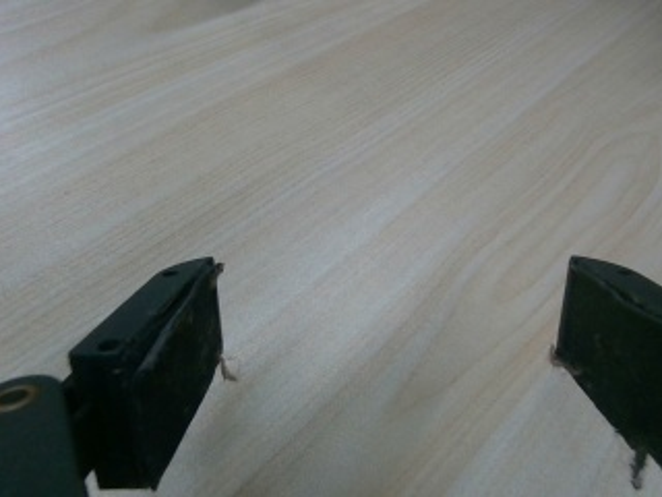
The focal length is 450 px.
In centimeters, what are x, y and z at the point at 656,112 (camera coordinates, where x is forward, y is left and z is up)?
(20.8, -15.9, 6.6)

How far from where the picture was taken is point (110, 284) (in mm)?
132

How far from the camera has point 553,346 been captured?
13.7 centimetres

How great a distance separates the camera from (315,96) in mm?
185

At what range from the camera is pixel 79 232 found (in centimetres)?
14.0

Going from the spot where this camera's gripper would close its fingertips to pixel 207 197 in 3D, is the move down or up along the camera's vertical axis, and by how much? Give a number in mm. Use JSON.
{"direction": "up", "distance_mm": 24}

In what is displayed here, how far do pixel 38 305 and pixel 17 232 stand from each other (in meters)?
0.026

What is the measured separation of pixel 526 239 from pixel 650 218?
5.9cm

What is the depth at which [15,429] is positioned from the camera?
0.054 m

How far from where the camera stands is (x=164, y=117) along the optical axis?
0.168 meters

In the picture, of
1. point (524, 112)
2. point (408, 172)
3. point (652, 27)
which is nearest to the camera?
point (408, 172)

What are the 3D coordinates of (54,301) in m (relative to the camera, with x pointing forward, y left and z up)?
(0.128, 0.076, -0.015)

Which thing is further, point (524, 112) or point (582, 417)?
point (524, 112)

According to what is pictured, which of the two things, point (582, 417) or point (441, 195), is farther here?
point (441, 195)

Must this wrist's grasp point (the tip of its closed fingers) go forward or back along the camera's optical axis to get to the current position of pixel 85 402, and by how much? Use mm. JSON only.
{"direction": "back", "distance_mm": 51}

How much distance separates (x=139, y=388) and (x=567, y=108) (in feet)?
0.695

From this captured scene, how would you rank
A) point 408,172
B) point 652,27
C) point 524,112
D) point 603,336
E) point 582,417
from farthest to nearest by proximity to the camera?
point 652,27 → point 524,112 → point 408,172 → point 582,417 → point 603,336

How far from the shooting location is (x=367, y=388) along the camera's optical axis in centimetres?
12.4

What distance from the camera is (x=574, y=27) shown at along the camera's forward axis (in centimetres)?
24.0

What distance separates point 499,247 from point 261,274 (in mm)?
82

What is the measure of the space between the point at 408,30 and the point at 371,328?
0.158 metres

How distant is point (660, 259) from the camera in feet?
0.525

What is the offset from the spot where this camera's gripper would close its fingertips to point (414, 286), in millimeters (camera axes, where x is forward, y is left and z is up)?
(30, -11, -5)

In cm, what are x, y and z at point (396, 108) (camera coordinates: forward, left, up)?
(18.7, -2.7, 5.8)

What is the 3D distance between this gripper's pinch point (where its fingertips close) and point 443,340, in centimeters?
3.5

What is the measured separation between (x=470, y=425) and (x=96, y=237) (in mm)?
123

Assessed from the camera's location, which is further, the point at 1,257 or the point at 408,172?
the point at 408,172
